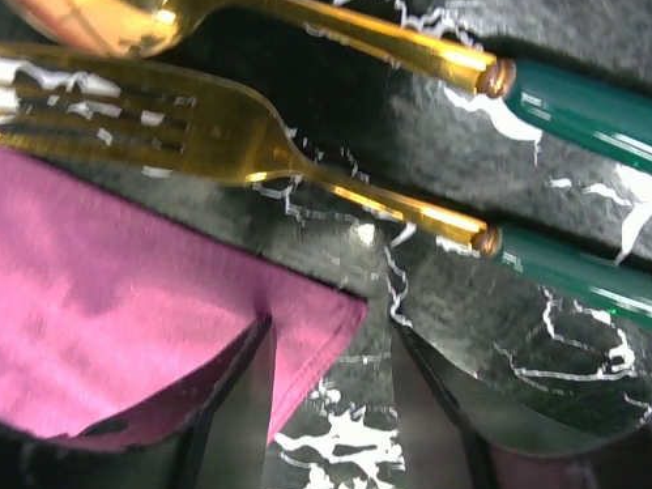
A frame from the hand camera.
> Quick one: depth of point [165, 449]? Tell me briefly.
Roughly 6.2cm from the viewpoint.
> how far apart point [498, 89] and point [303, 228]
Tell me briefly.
I'd say 5.6cm.
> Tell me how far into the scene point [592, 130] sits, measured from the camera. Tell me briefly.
The depth is 10.3cm.
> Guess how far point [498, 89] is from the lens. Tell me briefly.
The depth is 9.9cm.
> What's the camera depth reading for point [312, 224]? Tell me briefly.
13.0cm.
